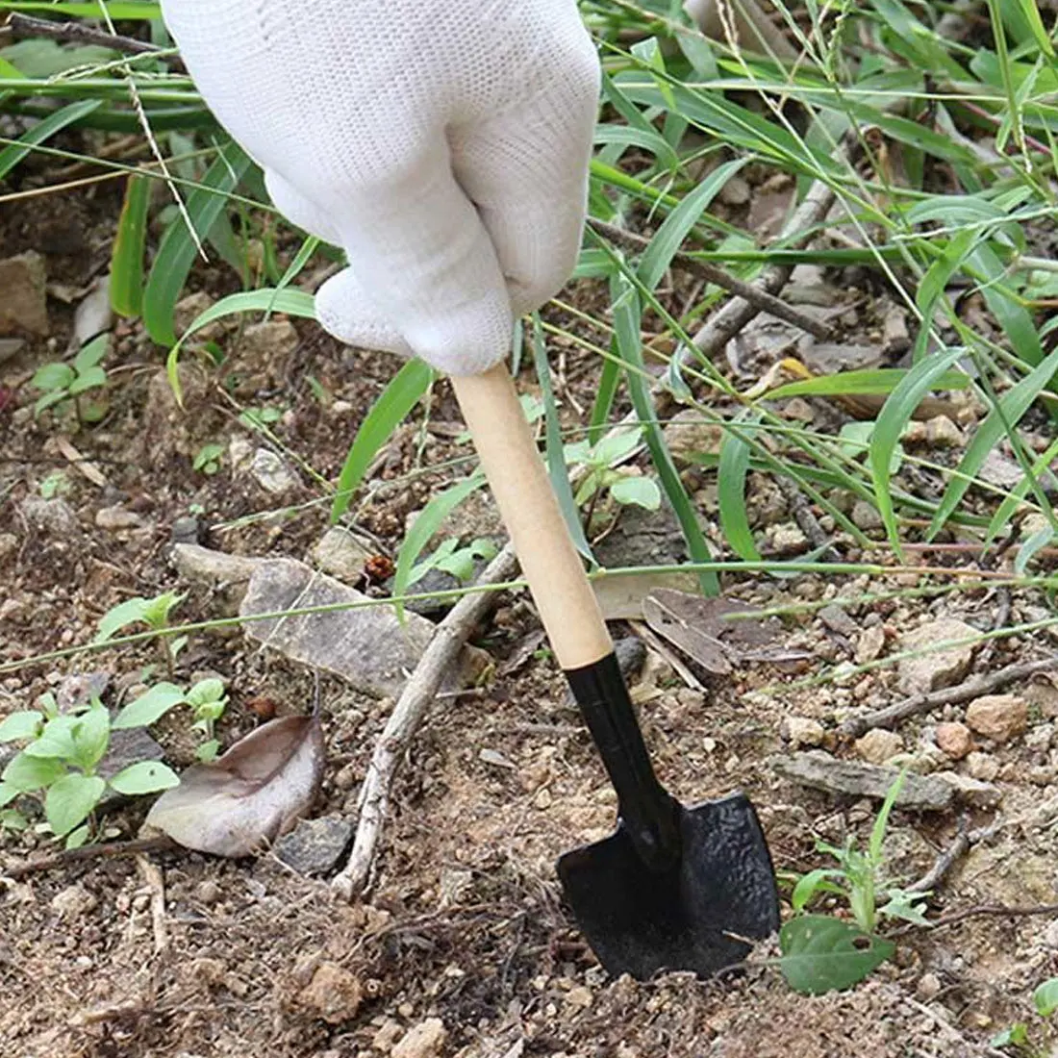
<question>Give me the longest visible dimension of the gray stone at [342, 631]. Reply in plain English.</question>
<answer>I'd put the gray stone at [342, 631] at 66 mm.</answer>
<question>From this photo, how wide is the wooden handle at [533, 518]? Reply in plain English.</question>
<answer>Just about 11 mm.</answer>
<question>will need to grip the gray stone at [342, 631], how wide is it
Reply in plain English.</question>
<answer>Around 23 mm across.</answer>
<question>Kindly provide the distance between the wooden handle at [533, 518] and the green grass blade at [558, 446]. Reply in plain English.</question>
<answer>83 mm or so.</answer>
<question>How wide should I open the fingers to get around the small rock at [315, 844]? Reply in plain English.</question>
<answer>It's about 15 mm across.</answer>
